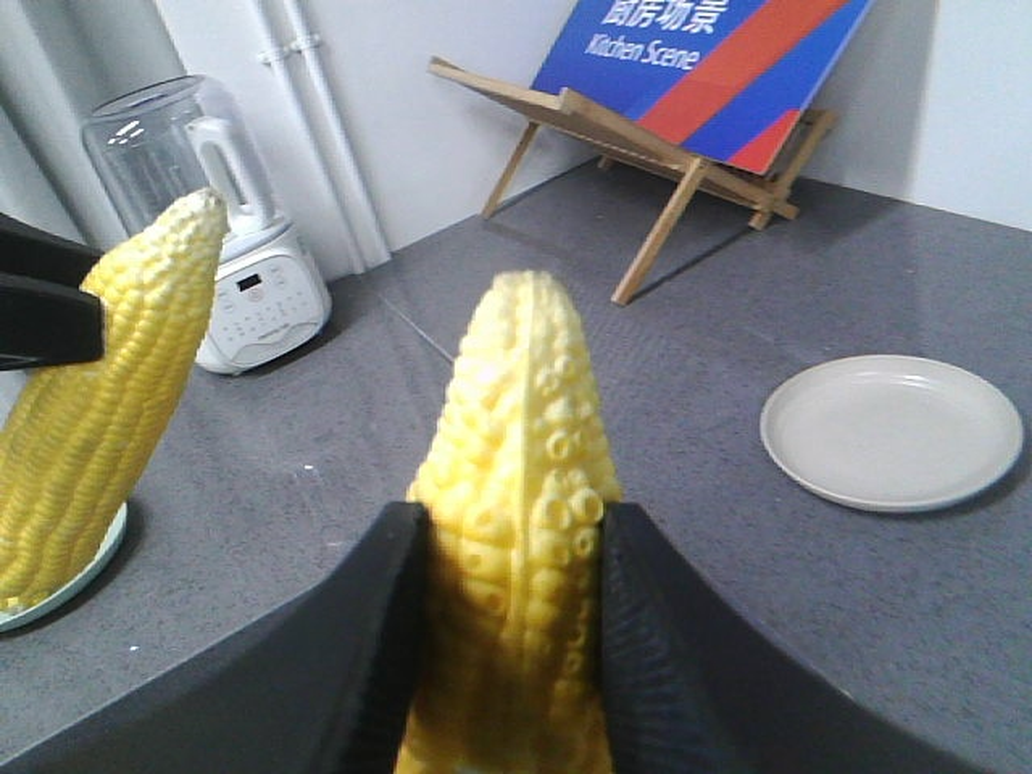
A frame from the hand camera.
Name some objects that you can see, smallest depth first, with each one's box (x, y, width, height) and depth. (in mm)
1. white plate: [761, 355, 261, 156], 697 mm
2. wooden stand: [429, 58, 406, 247], 939 mm
3. blue and red sign: [532, 0, 340, 174], 942 mm
4. white blender: [82, 76, 249, 298], 1005 mm

